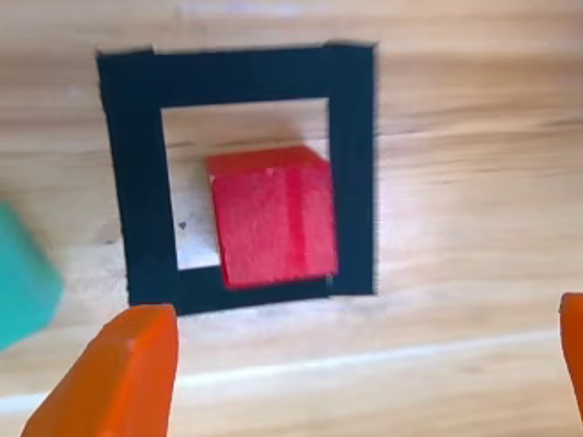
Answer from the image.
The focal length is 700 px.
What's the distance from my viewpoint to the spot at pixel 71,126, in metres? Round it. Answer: 0.26 metres or so.
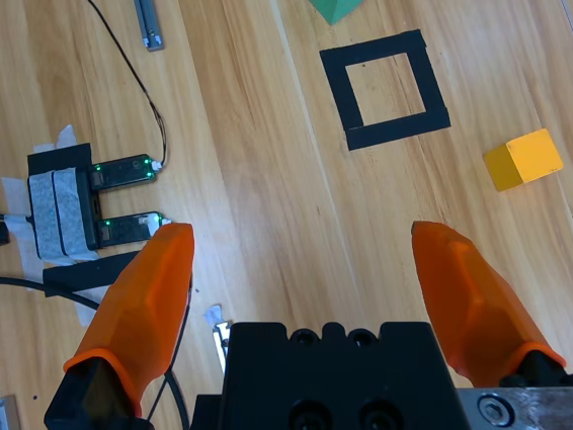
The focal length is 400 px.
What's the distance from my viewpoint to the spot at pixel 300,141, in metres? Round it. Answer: 0.37 metres or so.
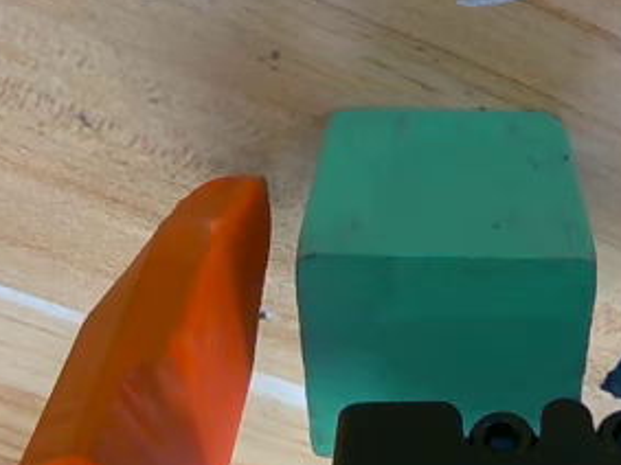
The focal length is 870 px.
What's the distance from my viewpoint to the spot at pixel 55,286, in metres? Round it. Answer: 0.18 metres or so.
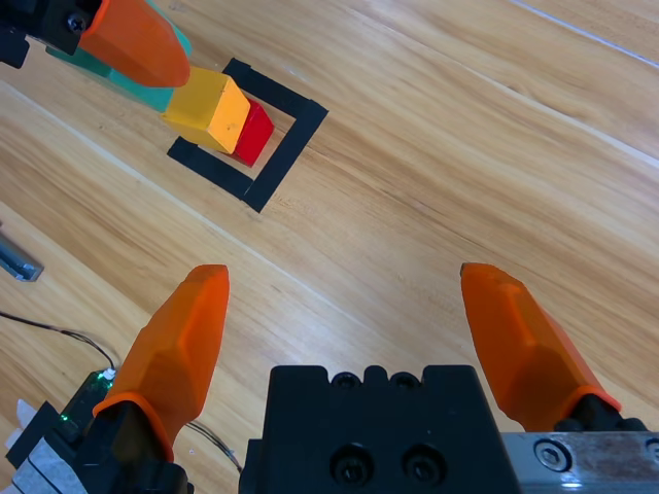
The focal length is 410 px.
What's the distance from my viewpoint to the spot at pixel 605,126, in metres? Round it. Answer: 0.30 metres or so.
